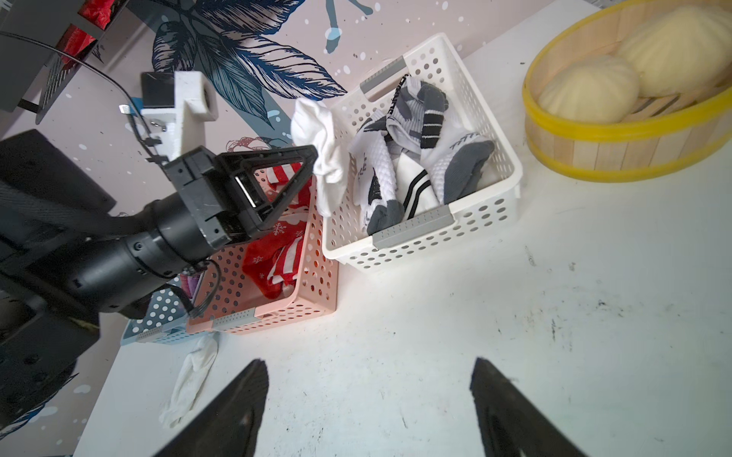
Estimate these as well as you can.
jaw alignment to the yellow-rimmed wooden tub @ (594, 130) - 18.8cm to the right, 5.9cm up.
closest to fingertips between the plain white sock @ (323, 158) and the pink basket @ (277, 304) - The plain white sock.
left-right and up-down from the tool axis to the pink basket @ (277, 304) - 10.1cm to the left, 11.2cm down.
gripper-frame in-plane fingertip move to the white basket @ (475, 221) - 10.9cm to the right, 2.5cm down.
